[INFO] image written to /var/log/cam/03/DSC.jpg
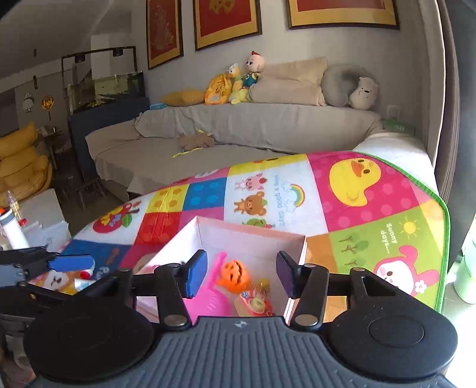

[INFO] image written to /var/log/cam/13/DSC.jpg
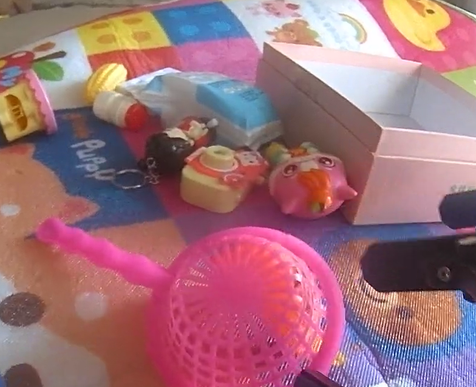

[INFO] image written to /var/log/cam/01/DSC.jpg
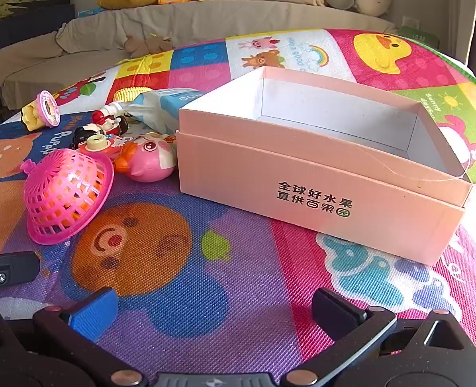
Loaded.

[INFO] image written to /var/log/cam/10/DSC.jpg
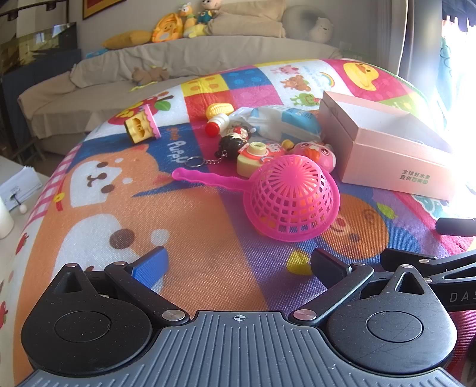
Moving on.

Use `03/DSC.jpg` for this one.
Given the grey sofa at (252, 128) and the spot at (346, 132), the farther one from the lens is the grey sofa at (252, 128).
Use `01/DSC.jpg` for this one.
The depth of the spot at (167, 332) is 5.2 inches.
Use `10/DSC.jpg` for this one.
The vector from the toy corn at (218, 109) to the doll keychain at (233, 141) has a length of 5.5 inches.
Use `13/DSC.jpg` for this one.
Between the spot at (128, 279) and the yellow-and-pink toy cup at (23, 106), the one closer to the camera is the spot at (128, 279).
